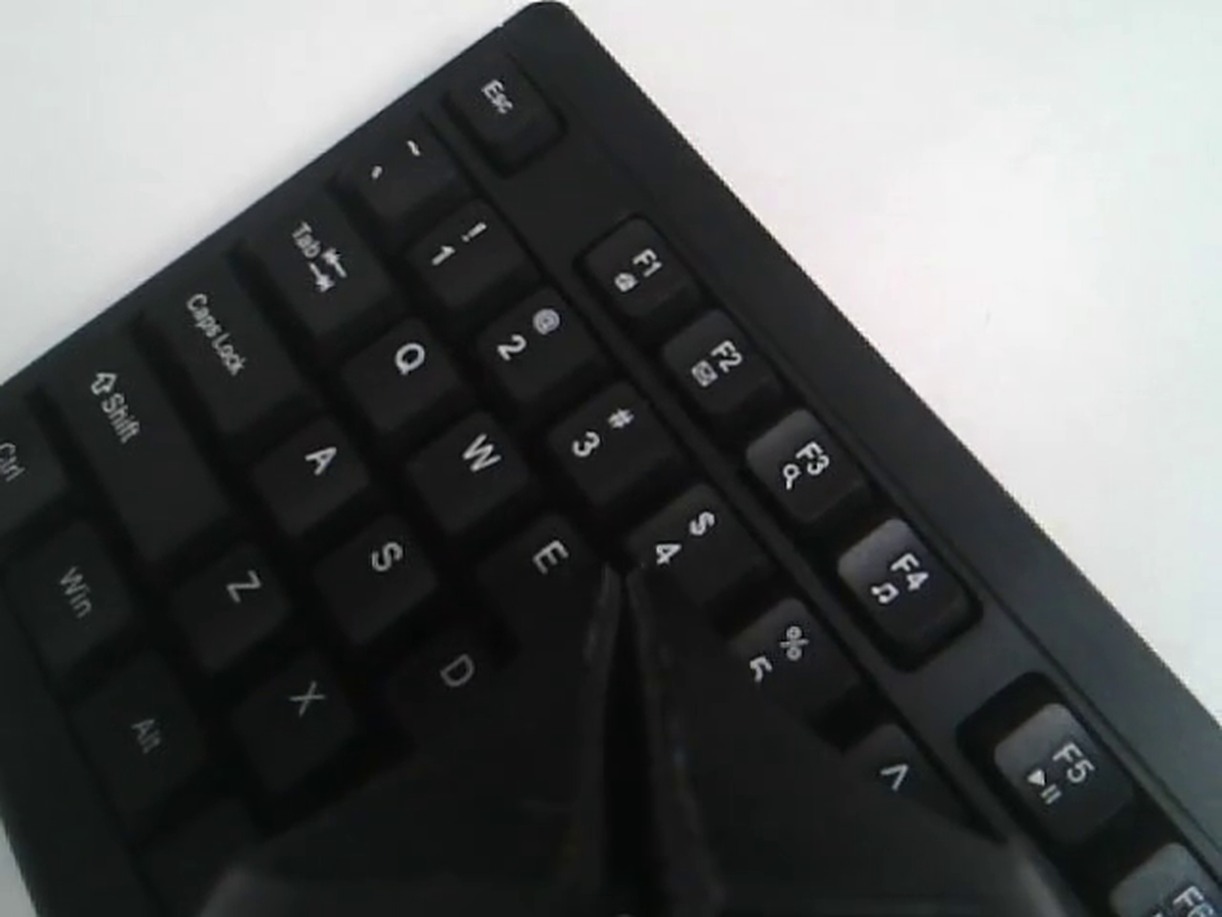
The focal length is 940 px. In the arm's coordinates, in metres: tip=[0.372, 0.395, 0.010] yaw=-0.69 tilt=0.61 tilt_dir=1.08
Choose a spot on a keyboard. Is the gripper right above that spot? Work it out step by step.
Keyboard: at (499, 354)
Spot straight below the gripper: (626, 682)
Offset right in the image ≈ -0.020 m
Offset up in the image ≈ 0.047 m
Image right, in the arm's axes = (cos(yaw), sin(yaw)) = (cos(-0.69), sin(-0.69)) = (0.771, -0.637)
Image up, in the arm's axes = (-sin(yaw), cos(yaw)) = (0.637, 0.771)
Move = offset right * image right + offset up * image up = -0.020 * (0.771, -0.637) + 0.047 * (0.637, 0.771) = (0.015, 0.049) m
New position = tip + move = (0.372, 0.395) + (0.015, 0.049) = (0.387, 0.444) m
Distance to move = sqrt(0.015^2 + 0.049^2) = 0.051 m
Lined up (within 0.02 m)? 0.051 >= 0.02, so no
